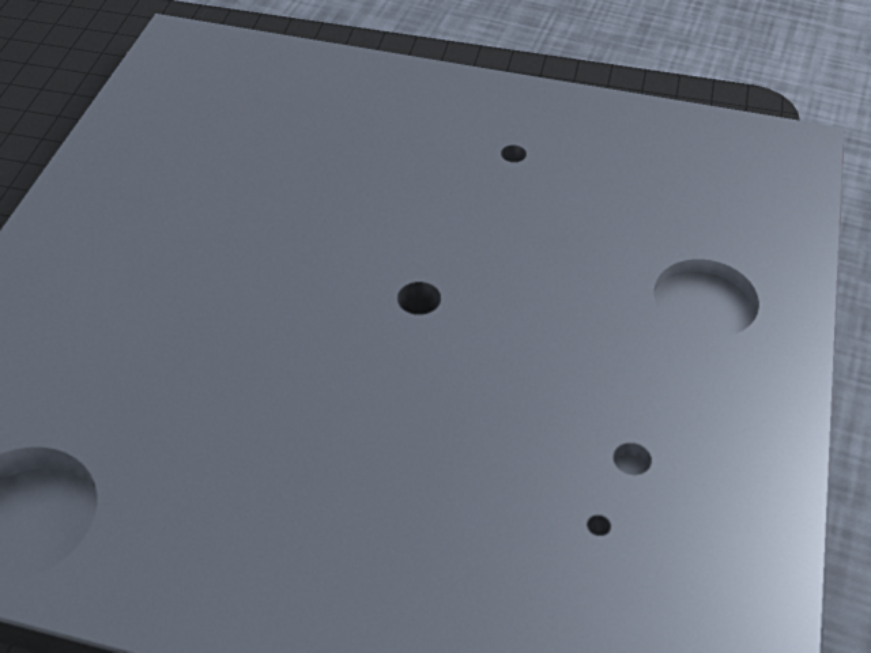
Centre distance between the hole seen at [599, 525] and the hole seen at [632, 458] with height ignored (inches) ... 0.7
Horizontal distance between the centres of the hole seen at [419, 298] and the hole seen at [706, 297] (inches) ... 2.5
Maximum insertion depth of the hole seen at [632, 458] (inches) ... 0.2
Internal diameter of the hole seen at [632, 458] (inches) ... 0.3
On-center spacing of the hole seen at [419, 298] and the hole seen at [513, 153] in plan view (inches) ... 2.1
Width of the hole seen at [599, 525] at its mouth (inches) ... 0.2
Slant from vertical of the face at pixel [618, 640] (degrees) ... 90
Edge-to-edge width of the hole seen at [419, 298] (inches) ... 0.4
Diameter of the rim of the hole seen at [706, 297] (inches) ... 0.9
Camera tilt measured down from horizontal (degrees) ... 50
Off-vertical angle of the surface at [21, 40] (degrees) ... 90
